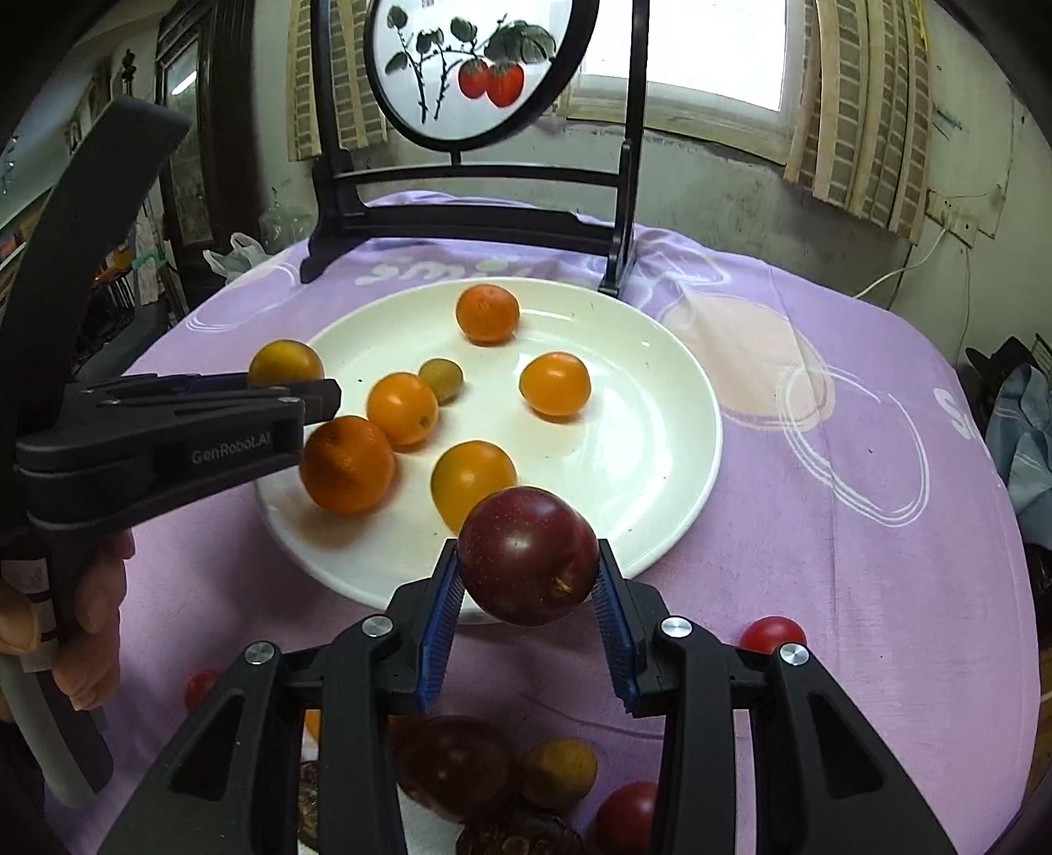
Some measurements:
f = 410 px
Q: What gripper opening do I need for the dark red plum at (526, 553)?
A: My estimate is 38mm.
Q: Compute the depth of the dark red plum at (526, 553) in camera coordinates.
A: It's about 96mm away.
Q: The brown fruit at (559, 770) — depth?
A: Estimated at 102mm.
